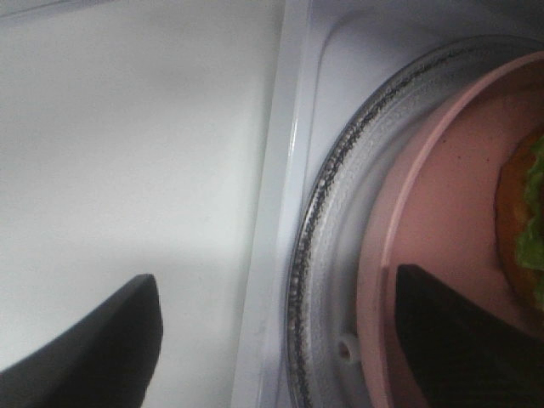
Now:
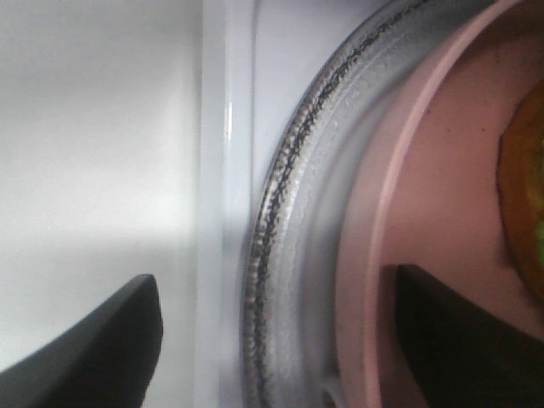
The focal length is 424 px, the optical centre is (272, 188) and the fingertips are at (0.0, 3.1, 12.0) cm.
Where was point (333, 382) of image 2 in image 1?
[349, 337]
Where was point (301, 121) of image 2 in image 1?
[346, 138]
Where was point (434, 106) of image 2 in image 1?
[449, 137]
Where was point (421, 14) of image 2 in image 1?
[446, 66]
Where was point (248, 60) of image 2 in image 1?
[313, 86]
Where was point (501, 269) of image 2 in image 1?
[490, 271]
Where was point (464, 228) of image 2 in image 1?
[464, 235]
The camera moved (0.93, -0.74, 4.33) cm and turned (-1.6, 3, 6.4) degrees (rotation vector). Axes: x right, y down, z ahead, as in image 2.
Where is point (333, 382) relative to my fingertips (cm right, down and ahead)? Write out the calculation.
Same point in image 1: (349, 337)
Lens distortion: small
Corrected for the turn = (349, 337) rotated by (1.6, -3, -6.4) degrees = (341, 314)
Shift in y = 314 - 382 = -68 px
Pixels from centre = 314 - 188 = 126 px
Depth = (focal length × move down - pixels from centre × move ahead) / shift = (424 × (-0.74) - 126 × 4.33) / (-68) = (-313.76 - 545.58) / (-68) = -859.34 / (-68) = 12.6 cm
Right of the camera = (x - centre x) × depth / focal length = (333 - 272) × 12.6 / 424 = 1.8 cm
Down from the camera = (y - centre y) × depth / focal length = (382 - 188) × 12.6 / 424 = 5.8 cm
From the fingertips = (right, down, depth) - fingertips = (1.8, 5.8, 12.6) - (0.0, 3.1, 12.0) = (1.8, 2.7, 0.6) cm
Is that point where the fingertips would close? no
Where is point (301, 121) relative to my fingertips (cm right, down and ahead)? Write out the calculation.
Same point in image 1: (346, 138)
Lens distortion: small
Corrected for the turn = (346, 138) rotated by (1.6, -3, -6.4) degrees = (317, 120)
Shift in x = 317 - 301 = 16 px
Pixels from centre = 317 - 272 = 45 px
Depth = (focal length × move right - pixels from centre × move ahead) / shift = (424 × 0.93 - 45 × 4.33) / 16 = (394.32 - 194.85) / 16 = 199.47 / 16 = 12.5 cm
Right of the camera = (x - centre x) × depth / focal length = (301 - 272) × 12.5 / 424 = 0.9 cm
Down from the camera = (y - centre y) × depth / focal length = (121 - 188) × 12.5 / 424 = -2.0 cm
From the fingertips = (right, down, depth) - fingertips = (0.9, -2.0, 12.5) - (0.0, 3.1, 12.0) = (0.9, -5.1, 0.5) cm
Is that point where the fingertips would close? no
